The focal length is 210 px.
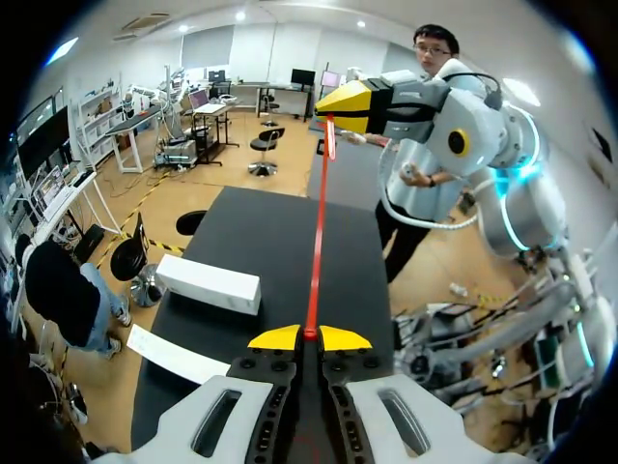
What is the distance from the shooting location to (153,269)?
47.72 inches

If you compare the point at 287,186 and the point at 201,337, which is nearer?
the point at 201,337

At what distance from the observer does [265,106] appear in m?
3.858

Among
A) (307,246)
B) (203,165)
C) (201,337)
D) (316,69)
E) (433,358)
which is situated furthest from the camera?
(316,69)

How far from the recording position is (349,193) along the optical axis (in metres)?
1.907

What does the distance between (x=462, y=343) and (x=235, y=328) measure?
54.09 inches

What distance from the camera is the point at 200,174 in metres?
2.166

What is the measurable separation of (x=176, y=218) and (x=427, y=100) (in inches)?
82.76

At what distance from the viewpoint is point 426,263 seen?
6.009ft

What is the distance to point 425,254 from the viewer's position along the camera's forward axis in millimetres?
1917

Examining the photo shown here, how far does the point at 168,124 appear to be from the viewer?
1.861 metres

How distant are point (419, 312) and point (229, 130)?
12.883ft

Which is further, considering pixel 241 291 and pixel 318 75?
pixel 318 75

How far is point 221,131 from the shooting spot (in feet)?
9.775

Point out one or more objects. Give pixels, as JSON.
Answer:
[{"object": "thin red tape", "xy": [317, 242]}]

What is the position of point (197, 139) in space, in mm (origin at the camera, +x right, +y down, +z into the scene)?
(-1516, -1298, 2131)

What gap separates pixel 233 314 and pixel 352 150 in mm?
1581

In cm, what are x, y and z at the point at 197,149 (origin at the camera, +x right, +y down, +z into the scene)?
(-155.0, -119.8, 222.6)
